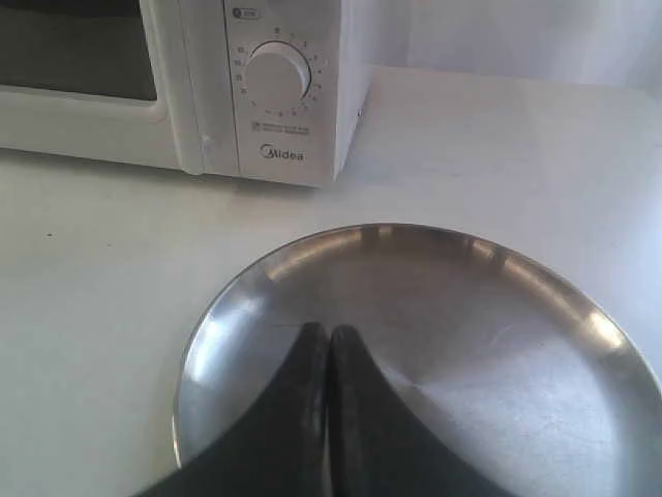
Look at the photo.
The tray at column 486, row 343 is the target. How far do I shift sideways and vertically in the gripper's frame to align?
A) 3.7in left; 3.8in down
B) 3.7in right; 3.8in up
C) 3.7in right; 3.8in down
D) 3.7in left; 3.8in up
C
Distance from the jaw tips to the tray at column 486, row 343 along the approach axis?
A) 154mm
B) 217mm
A
